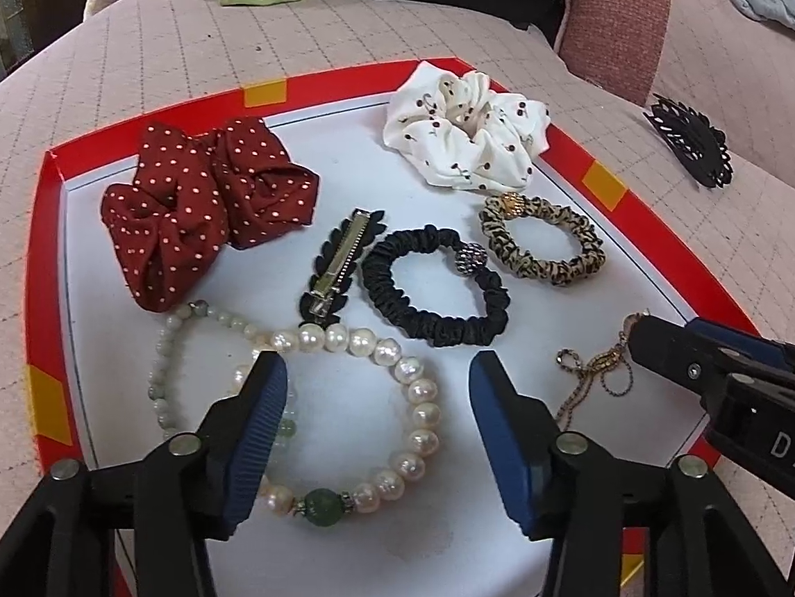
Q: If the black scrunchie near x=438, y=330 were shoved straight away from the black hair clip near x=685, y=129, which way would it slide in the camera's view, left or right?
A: left
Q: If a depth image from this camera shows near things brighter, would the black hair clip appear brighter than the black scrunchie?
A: no
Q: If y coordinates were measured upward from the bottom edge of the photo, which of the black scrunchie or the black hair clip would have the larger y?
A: the black hair clip
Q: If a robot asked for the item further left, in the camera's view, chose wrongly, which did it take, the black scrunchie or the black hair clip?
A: the black hair clip
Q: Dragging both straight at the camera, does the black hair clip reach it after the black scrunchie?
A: yes
